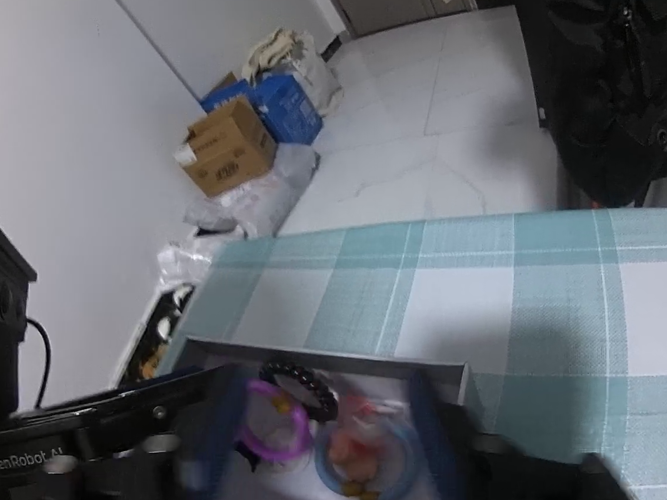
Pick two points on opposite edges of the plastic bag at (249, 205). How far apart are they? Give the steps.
Actual size: about 41.7 cm
Edge pixels: (212, 230), (317, 163)
Size in pixels = sqrt((317 - 212)^2 + (230 - 163)^2) = 125 px
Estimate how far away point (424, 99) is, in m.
1.209
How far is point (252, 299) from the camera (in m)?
0.319
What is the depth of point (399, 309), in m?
0.242
